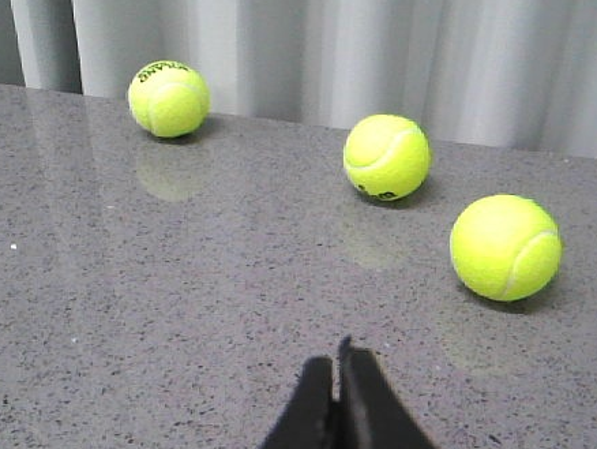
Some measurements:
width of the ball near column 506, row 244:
65 mm
